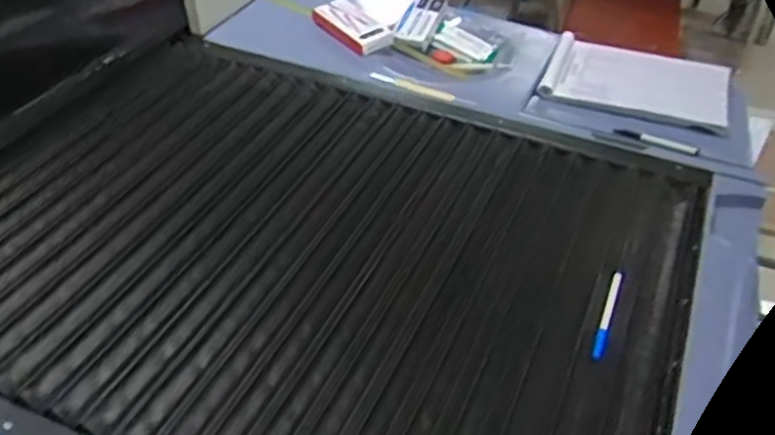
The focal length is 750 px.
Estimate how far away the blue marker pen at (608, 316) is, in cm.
91.6
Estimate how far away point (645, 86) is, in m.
1.306
